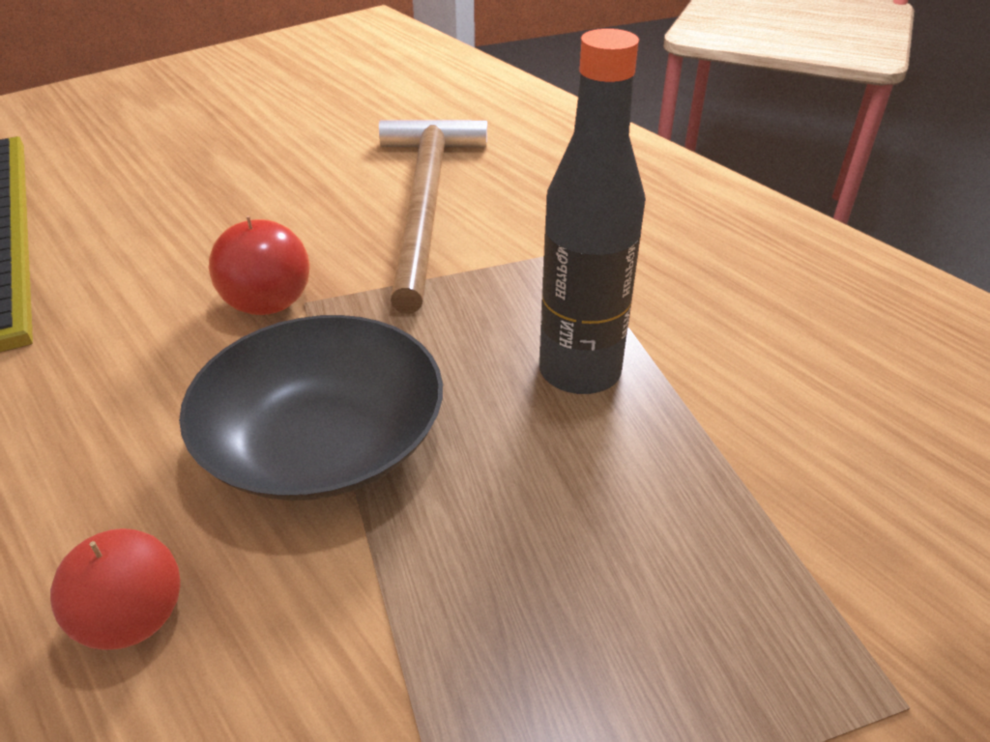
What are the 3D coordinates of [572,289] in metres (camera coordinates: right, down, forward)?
(0.049, -0.051, 0.500)

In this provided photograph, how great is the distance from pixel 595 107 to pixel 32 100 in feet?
2.595

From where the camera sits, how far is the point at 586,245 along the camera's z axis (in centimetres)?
47.6

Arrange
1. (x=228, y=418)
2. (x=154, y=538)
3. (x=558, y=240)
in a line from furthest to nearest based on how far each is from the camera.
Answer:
(x=228, y=418) > (x=558, y=240) > (x=154, y=538)

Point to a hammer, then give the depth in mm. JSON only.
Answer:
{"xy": [423, 195], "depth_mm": 711}

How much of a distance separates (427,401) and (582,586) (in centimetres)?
15.4

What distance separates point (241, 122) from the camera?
0.887 metres

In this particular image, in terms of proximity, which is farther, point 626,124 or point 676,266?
point 676,266

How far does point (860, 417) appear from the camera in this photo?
54.0cm

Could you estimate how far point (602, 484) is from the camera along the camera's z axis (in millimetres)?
496

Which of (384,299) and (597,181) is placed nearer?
(597,181)

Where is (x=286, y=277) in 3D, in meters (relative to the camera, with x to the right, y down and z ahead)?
(-0.154, -0.069, 0.592)

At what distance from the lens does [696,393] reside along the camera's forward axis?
55.9 centimetres

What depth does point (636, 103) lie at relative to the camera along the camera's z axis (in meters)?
2.409

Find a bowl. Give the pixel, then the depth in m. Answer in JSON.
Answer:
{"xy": [311, 407], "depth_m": 0.542}

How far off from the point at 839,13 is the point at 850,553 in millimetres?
1526

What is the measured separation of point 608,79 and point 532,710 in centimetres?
32.4

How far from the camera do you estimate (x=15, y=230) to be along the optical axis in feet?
2.279

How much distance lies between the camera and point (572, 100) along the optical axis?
927mm
